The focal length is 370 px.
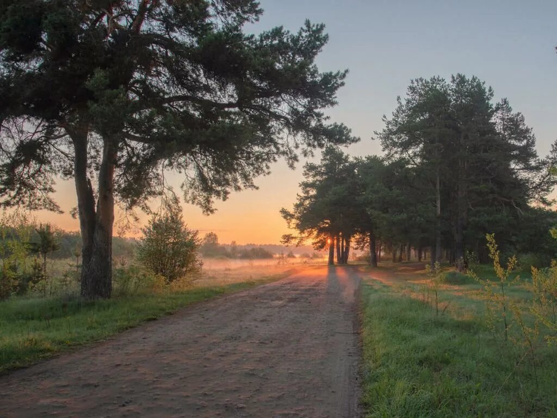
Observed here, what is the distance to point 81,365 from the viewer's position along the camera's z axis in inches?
219

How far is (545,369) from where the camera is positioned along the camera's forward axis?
215 inches

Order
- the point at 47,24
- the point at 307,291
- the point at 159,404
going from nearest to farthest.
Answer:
1. the point at 159,404
2. the point at 47,24
3. the point at 307,291

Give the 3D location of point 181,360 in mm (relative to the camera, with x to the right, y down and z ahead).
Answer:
(-1508, 2362, 5801)

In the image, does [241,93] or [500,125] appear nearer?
[241,93]

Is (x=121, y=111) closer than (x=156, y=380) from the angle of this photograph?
No

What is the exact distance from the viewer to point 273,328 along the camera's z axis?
8242mm

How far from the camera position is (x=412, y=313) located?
8.91 metres

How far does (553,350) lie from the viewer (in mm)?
6398

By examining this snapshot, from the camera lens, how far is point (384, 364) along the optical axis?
5449mm

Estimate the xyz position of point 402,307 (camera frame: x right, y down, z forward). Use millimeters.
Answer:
(3312, 2650, 9938)

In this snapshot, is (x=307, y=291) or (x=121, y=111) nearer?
(x=121, y=111)

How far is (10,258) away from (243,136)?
875 centimetres

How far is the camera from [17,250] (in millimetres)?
11633

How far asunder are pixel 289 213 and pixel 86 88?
127ft

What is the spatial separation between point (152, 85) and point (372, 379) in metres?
9.54

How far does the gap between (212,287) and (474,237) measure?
873 inches

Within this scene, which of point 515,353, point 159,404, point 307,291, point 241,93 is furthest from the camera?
point 307,291

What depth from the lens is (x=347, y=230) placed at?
1683 inches

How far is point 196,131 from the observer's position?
30.7 feet

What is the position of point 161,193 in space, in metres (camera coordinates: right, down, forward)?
(-4.06, -0.53, 12.93)

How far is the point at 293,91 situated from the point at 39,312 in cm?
957

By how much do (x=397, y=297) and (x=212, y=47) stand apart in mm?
9566
